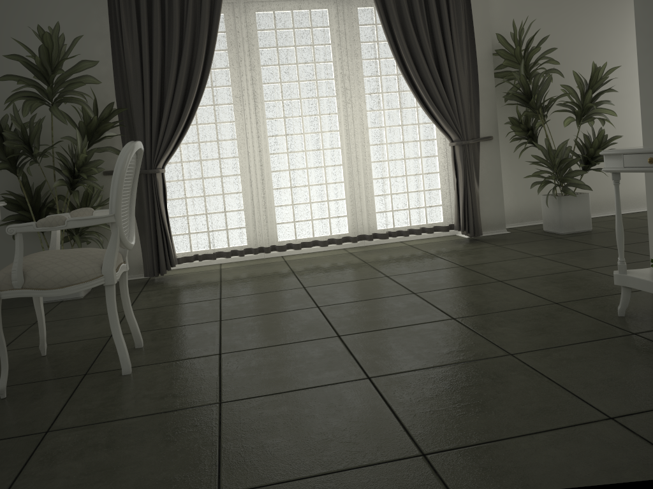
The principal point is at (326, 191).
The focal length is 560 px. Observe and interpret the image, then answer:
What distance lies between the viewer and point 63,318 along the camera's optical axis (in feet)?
12.3

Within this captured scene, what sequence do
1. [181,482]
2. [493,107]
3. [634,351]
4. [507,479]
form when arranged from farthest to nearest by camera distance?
1. [493,107]
2. [634,351]
3. [181,482]
4. [507,479]

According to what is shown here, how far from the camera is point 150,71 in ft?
15.7

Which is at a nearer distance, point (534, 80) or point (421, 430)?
point (421, 430)

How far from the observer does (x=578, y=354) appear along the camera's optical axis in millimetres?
2277

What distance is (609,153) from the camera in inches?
104

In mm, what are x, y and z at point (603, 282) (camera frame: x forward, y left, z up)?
(3370, -1658, -546)

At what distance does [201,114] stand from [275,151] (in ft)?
2.38

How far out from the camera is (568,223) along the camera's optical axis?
5.21 meters

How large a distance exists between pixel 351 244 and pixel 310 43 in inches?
77.6

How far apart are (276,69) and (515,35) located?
7.83ft

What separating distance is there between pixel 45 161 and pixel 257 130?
182 cm

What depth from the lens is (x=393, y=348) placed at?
2.56m

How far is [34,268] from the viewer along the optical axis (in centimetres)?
243

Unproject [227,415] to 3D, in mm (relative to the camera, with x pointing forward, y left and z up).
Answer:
(2021, 356, -806)

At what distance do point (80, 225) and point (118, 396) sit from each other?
0.73m

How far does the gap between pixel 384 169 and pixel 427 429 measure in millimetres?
3716

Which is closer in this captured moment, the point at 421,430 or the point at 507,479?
the point at 507,479

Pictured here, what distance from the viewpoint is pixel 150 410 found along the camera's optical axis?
2.13 m

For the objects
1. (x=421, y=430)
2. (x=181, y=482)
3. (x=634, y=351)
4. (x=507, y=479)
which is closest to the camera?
(x=507, y=479)

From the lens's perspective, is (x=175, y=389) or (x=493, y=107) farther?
(x=493, y=107)

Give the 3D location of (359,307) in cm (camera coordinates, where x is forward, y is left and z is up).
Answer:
(331, -20, -69)

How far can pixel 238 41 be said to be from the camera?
4.99 metres
